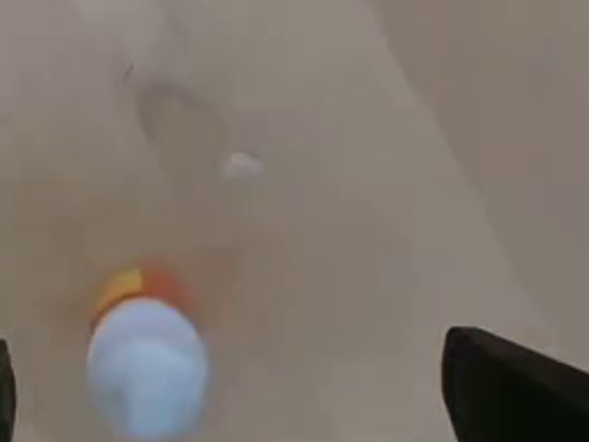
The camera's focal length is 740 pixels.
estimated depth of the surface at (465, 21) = 5.8 inches
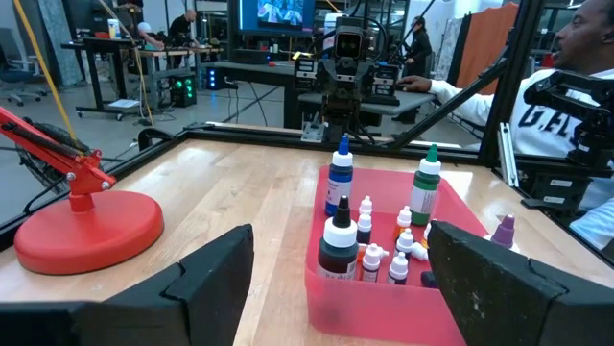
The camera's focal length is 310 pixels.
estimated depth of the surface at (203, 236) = 15.6 inches
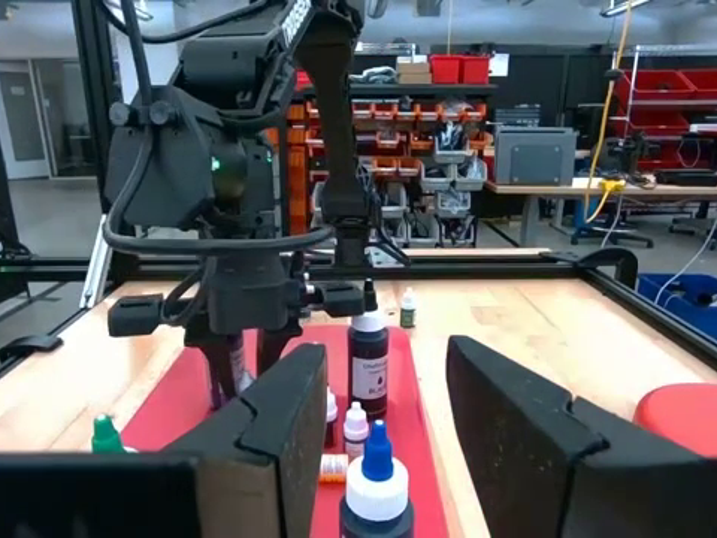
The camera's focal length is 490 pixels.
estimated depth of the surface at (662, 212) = 143.9 inches
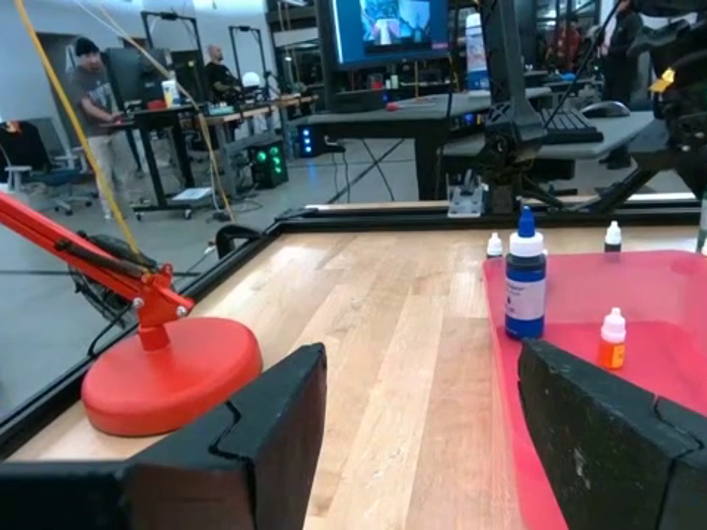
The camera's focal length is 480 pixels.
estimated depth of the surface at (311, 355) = 3.7 inches
